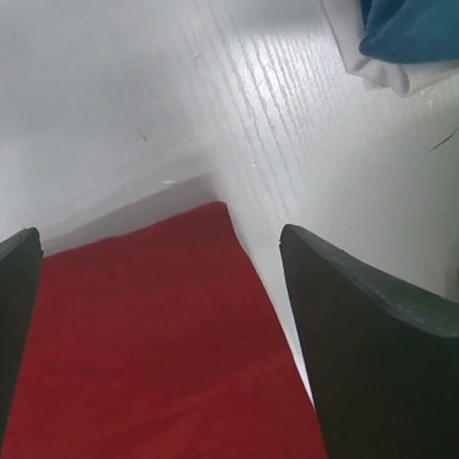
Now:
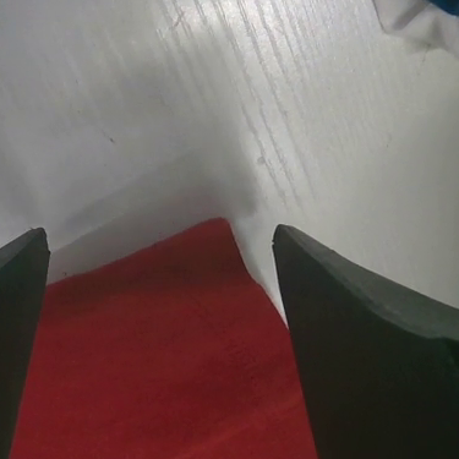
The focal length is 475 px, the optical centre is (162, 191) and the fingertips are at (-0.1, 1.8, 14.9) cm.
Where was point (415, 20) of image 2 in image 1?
[367, 65]
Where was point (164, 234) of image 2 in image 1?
[176, 211]
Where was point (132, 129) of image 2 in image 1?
[160, 130]
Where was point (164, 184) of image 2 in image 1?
[179, 172]
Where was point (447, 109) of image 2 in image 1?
[397, 133]
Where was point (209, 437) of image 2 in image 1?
[203, 391]
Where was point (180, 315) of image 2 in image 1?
[184, 277]
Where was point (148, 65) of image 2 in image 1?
[174, 84]
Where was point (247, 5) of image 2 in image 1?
[248, 47]
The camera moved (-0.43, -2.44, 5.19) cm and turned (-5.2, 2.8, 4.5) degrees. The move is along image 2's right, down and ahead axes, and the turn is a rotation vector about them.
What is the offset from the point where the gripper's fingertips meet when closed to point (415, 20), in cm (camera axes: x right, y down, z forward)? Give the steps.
Same point in image 1: (367, 65)
Lens distortion: small
With the camera's turn undone = (367, 65) rotated by (5.2, -2.8, -4.5) degrees = (333, 5)
Shift in x = 333 − 415 = -82 px
Pixels from centre = 333 − 162 = 171 px
Depth = (focal length × move right − pixels from centre × move ahead) / shift = (475 × (-0.43) − 171 × 5.19) / (-82) = (-204.25 − 887.49) / (-82) = -1091.74 / (-82) = 13.3 cm
Right of the camera ≈ 7.2 cm
Down from the camera ≈ -4.9 cm
Offset = (right, down, depth) − fingertips = (7.2, -4.9, 13.3) − (-0.1, 1.8, 14.9) = (7.3, -6.7, -1.6) cm
Between the fingers? no
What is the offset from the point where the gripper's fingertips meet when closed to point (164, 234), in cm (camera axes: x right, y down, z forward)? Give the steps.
Same point in image 1: (176, 211)
Lens distortion: small
With the camera's turn undone = (176, 211) rotated by (5.2, -2.8, -4.5) degrees = (153, 168)
Shift in y = 168 − 234 = -66 px
Pixels from centre = 168 − 191 = -23 px
Depth = (focal length × move down − pixels from centre × move ahead) / shift = (475 × (-2.44) − (-23) × 5.19) / (-66) = (-1159 − (-119.37)) / (-66) = -1039.63 / (-66) = 15.8 cm
Right of the camera = (x − centre x) × depth / focal length = (164 − 162) × 15.8 / 475 = 0.1 cm
Down from the camera = (y − centre y) × depth / focal length = (234 − 191) × 15.8 / 475 = 1.4 cm
Offset = (right, down, depth) − fingertips = (0.1, 1.4, 15.8) − (-0.1, 1.8, 14.9) = (0.2, -0.4, 0.9) cm
Between the fingers? maybe
